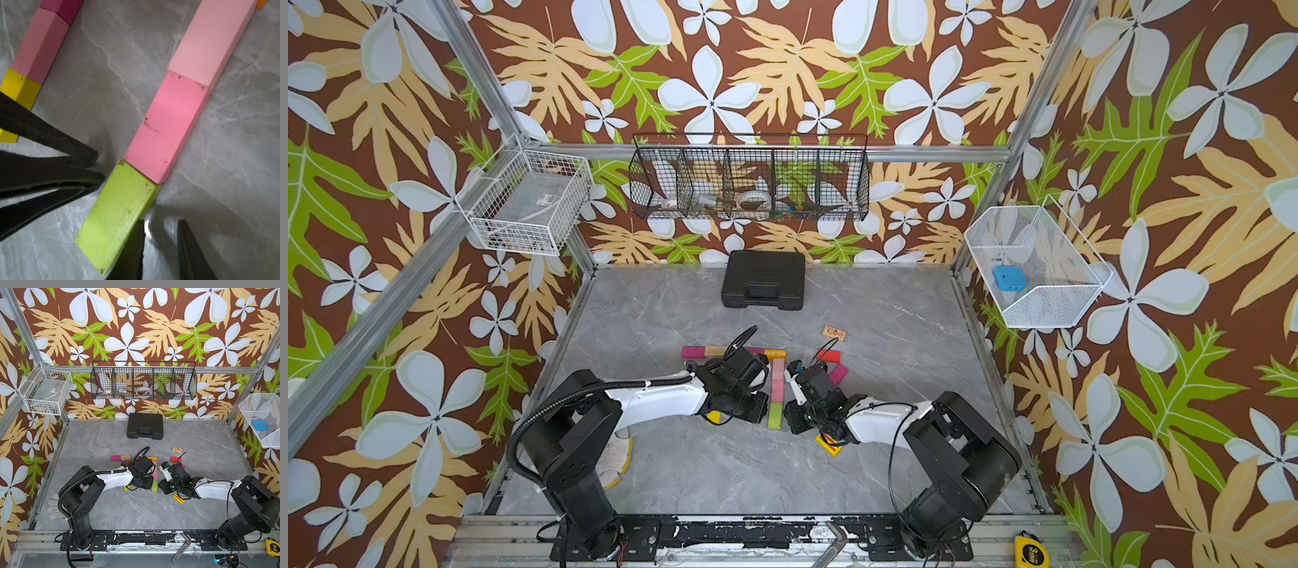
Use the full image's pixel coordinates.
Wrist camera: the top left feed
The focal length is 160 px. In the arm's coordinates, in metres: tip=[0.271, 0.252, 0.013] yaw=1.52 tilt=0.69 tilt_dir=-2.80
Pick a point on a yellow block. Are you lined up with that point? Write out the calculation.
Yellow block: pixel (20, 87)
Going straight down, the gripper lands at: (165, 225)
Error right in the picture ≈ -0.129 m
Error up in the picture ≈ 0.101 m
Picture right, in the arm's axes = (cos(yaw), sin(yaw)) = (cos(1.52), sin(1.52)) = (0.051, 0.999)
Picture up, in the arm's axes = (-sin(yaw), cos(yaw)) = (-0.999, 0.051)
Move = error right * picture right + error up * picture up = -0.129 * (0.051, 0.999) + 0.101 * (-0.999, 0.051) = (-0.107, -0.124) m
Goal = tip + move = (0.271, 0.252) + (-0.107, -0.124) = (0.164, 0.128) m
Length of the move = sqrt((-0.107)^2 + (-0.124)^2) = 0.164 m
Lined up (within 0.02 m)? 0.164 >= 0.02, so no
